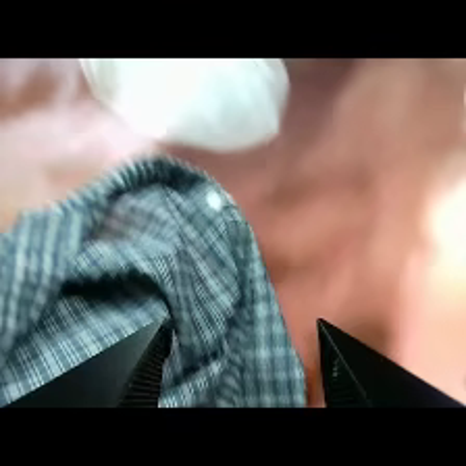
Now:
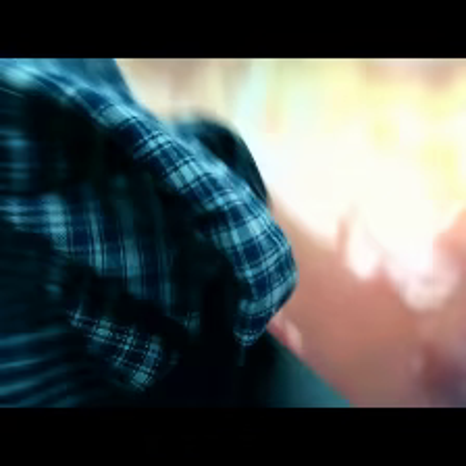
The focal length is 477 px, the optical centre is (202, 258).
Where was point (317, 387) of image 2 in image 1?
on the gripper
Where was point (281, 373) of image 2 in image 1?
on the gripper
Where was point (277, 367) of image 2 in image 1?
on the gripper
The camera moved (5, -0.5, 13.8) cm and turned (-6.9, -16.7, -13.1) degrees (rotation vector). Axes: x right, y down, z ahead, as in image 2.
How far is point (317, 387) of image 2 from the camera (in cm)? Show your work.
Match in image 1: it moves with the camera, so can't triangulate
Depth ≈ 11.1 cm
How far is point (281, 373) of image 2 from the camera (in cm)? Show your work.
Match in image 1: it moves with the camera, so can't triangulate
Depth ≈ 11.9 cm
